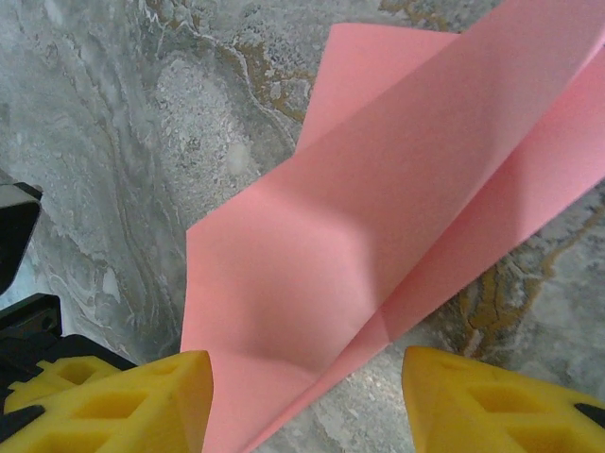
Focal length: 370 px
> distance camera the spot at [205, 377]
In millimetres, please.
89 mm
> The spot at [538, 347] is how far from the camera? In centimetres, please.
8.1 cm
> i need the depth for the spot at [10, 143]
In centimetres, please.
31.1 cm
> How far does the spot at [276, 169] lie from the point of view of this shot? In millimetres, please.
116 mm
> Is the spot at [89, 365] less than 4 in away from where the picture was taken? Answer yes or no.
no
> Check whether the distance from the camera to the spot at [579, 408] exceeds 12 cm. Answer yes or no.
no
